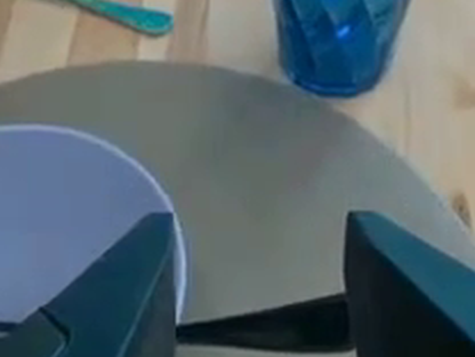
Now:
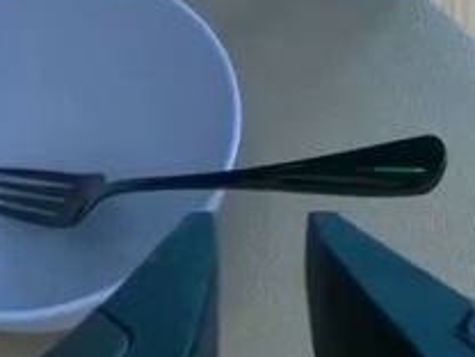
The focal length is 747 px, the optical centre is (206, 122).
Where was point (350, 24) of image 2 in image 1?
[298, 160]
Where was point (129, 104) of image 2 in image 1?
[83, 252]
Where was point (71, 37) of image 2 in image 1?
[26, 191]
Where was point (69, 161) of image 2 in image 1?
[27, 310]
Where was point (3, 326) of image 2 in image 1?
out of view
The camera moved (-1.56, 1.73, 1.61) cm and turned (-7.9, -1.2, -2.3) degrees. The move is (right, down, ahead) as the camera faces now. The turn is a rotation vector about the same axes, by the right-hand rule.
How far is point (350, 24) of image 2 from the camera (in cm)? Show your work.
In image 1: (298, 160)
Lens distortion: small
With the camera's turn undone = (298, 160) rotated by (7.9, 1.2, 2.3) degrees = (315, 61)
Shift in y = 61 - 24 = 37 px
Pixels from centre = 61 - 122 = -61 px
Depth = (focal length * move down - pixels from centre * move ahead) / shift = (747 * 1.73 - (-61) * 1.61) / 37 = (1292.31 - (-98.21)) / 37 = 1390.52 / 37 = 37.6 cm
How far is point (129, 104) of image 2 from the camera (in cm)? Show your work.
In image 1: (83, 252)
Lens distortion: small
With the camera's turn undone = (83, 252) rotated by (7.9, 1.2, 2.3) degrees = (98, 143)
Shift in y = 143 - 104 = 39 px
Pixels from centre = 143 - 122 = 21 px
Depth = (focal length * move down - pixels from centre * move ahead) / shift = (747 * 1.73 - 21 * 1.61) / 39 = (1292.31 - 33.81) / 39 = 1258.5 / 39 = 32.3 cm
